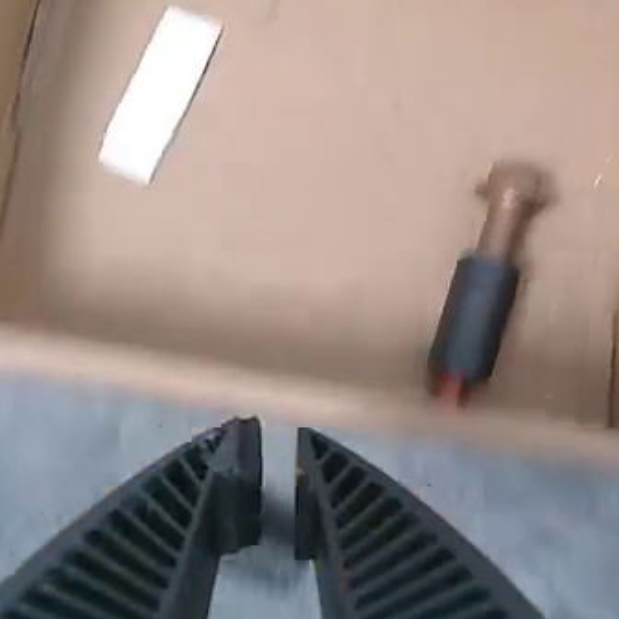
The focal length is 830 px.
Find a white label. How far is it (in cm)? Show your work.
Pixel: (163, 94)
Endpoints: (118, 176), (197, 16)
Size in the image = sqrt((197 - 118)**2 + (176 - 16)**2) = 178 px
True size ~ 5.6 cm
Depth = focal length * true size / size in the image = 830 * 5.6 / 178 = 26.1 cm
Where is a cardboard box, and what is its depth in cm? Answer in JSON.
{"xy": [181, 350], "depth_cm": 23.7}
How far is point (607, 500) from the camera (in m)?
0.23
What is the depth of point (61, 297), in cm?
23.9
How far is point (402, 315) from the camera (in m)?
0.24
